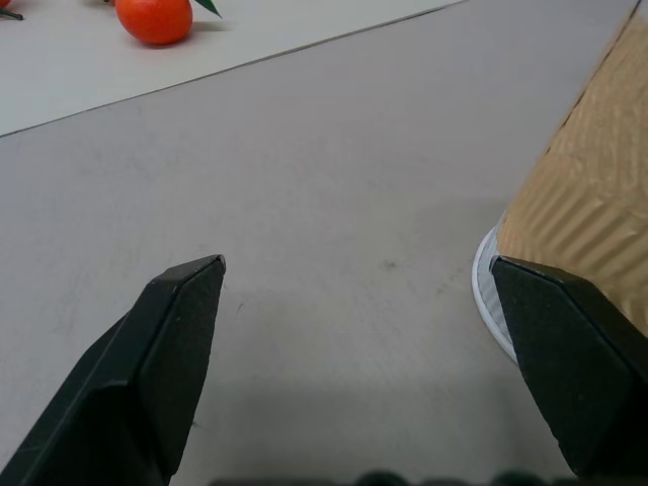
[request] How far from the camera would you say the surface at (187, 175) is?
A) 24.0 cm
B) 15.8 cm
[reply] B
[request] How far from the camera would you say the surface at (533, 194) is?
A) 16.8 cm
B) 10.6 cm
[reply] B
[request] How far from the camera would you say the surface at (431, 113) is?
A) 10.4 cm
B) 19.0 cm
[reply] B
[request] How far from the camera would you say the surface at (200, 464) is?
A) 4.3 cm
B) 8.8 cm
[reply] B
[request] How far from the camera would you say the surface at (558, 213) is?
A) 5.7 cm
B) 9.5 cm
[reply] B
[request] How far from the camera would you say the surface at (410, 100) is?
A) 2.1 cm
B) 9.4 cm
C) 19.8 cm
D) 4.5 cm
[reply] C
